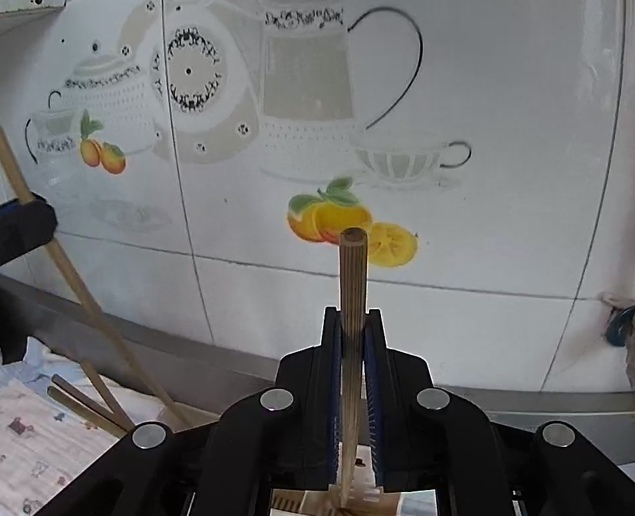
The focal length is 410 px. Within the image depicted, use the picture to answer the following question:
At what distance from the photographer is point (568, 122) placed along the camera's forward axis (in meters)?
0.215

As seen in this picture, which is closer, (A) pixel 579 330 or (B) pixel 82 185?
(A) pixel 579 330

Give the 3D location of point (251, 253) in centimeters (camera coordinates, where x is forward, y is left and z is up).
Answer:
(34.3, 5.6, 0.3)

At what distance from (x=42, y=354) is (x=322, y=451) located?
0.621 m

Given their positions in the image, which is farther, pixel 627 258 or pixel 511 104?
pixel 627 258

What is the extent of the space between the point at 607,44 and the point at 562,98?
0.165 ft

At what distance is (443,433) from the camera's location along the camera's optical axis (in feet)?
0.234

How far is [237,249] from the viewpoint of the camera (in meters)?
0.345

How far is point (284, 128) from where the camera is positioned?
278mm

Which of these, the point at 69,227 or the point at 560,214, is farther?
the point at 69,227

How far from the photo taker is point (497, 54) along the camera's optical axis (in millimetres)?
211

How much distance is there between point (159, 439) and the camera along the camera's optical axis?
0.070m

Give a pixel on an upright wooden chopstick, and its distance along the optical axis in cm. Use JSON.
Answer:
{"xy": [353, 272], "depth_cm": 10.5}

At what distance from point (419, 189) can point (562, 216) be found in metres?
0.104

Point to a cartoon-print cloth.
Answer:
[9,445]

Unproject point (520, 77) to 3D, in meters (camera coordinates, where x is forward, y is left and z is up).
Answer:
(0.213, -0.126, 0.110)

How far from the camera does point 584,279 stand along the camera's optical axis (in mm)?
264

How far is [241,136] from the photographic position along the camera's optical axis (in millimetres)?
292

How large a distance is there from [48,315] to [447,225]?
1.752ft
